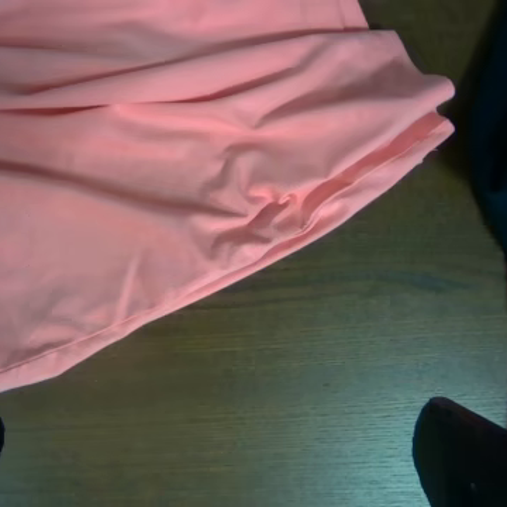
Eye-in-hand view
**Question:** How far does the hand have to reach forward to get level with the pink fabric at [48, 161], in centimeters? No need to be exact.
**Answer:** Roughly 22 cm ahead of the tips.

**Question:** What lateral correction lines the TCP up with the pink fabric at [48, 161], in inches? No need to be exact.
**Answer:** Something like 4 in to the left.

